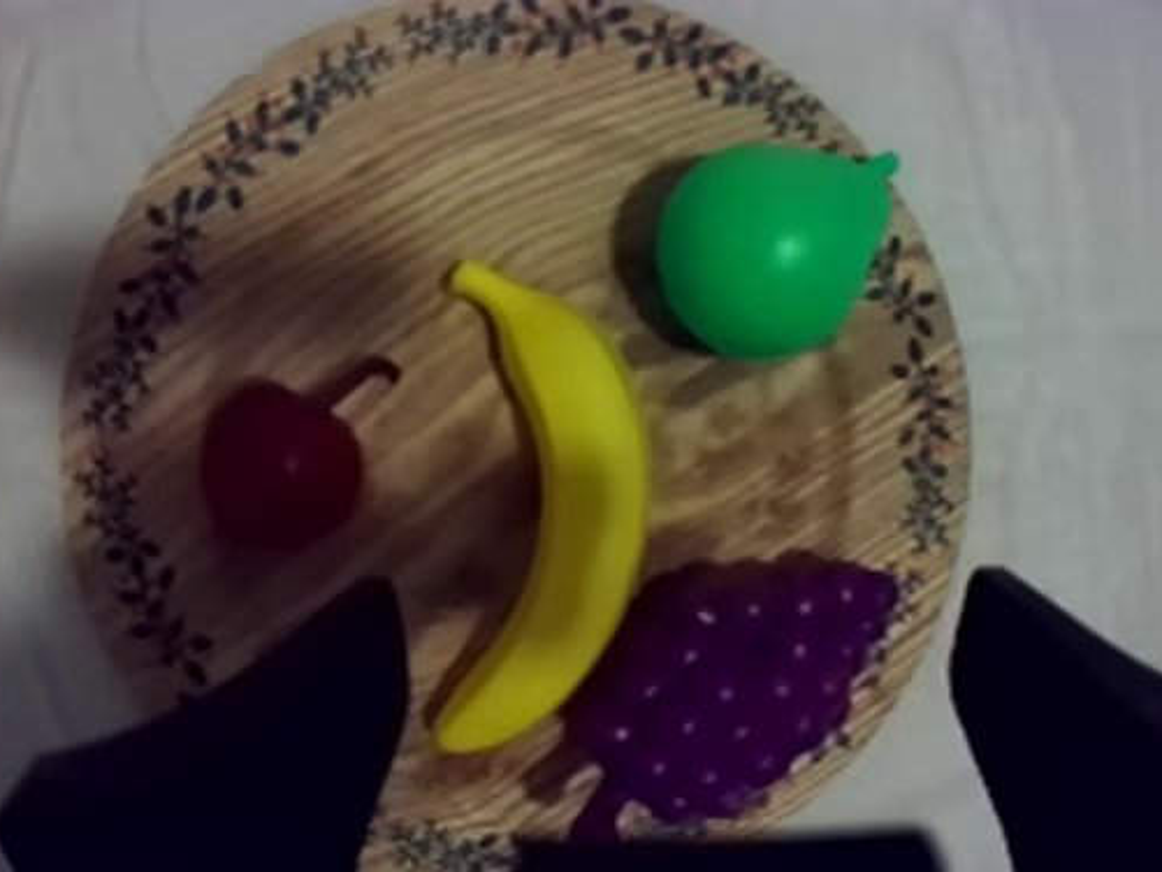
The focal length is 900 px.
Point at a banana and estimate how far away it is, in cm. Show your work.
Position in the image: (564, 520)
Edge pixels: (536, 722), (550, 298)
Apparent size = sqrt((550 - 536)**2 + (722 - 298)**2) = 424 px
True size ~ 13.5 cm
Depth = focal length * true size / apparent size = 900 * 13.5 / 424 = 28.7 cm
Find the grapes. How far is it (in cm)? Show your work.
Position in the image: (738, 682)
Edge pixels: (566, 708), (855, 680)
Apparent size = sqrt((855 - 566)**2 + (708 - 680)**2) = 290 px
True size ~ 9.5 cm
Depth = focal length * true size / apparent size = 900 * 9.5 / 290 = 29.5 cm
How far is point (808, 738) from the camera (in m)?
0.28
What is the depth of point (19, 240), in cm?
24.4
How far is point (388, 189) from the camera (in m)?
0.28
